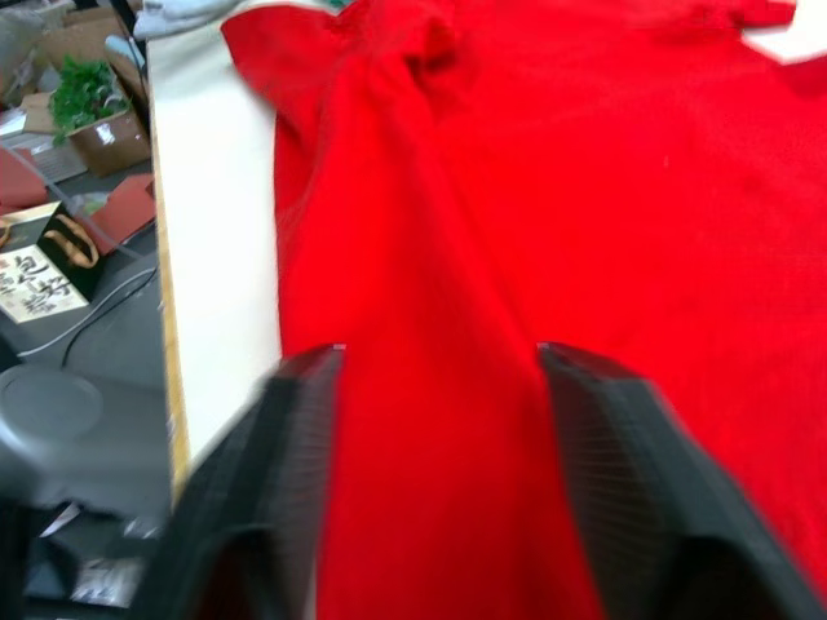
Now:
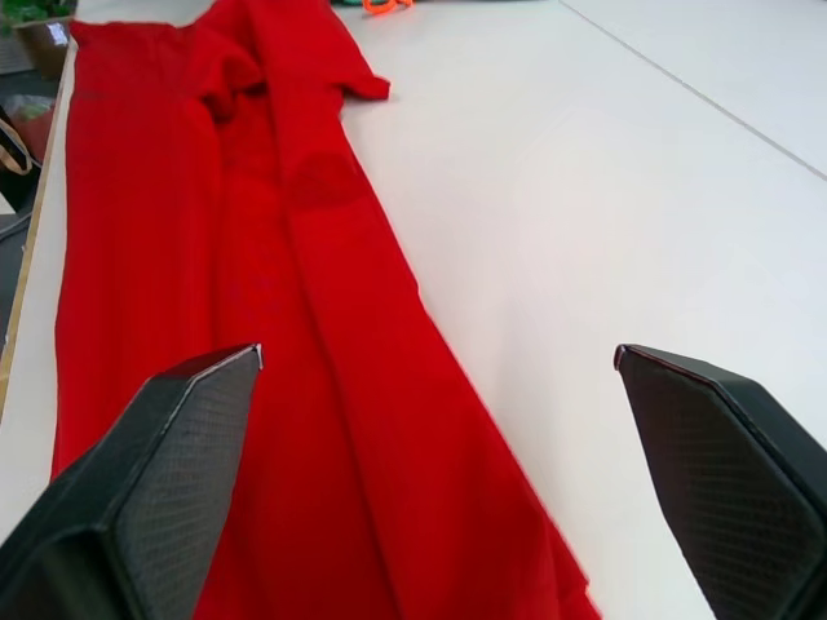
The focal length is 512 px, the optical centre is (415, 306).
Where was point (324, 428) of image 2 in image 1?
hidden
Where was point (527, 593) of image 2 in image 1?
out of view
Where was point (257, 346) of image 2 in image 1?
on the gripper
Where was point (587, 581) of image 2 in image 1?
out of view
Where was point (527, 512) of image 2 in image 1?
out of view
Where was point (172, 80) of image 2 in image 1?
[280, 95]
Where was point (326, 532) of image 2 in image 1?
out of view
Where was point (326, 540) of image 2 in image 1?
out of view
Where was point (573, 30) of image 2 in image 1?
out of view
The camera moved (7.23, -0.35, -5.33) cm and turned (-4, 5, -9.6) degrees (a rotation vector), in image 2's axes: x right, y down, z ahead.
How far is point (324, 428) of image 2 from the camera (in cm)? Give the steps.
Same point in image 1: hidden, so can't triangulate
Depth by eye ≈ 16.3 cm
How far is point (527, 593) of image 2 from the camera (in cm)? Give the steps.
Same point in image 1: out of view, so can't triangulate
Depth by eye ≈ 12.3 cm
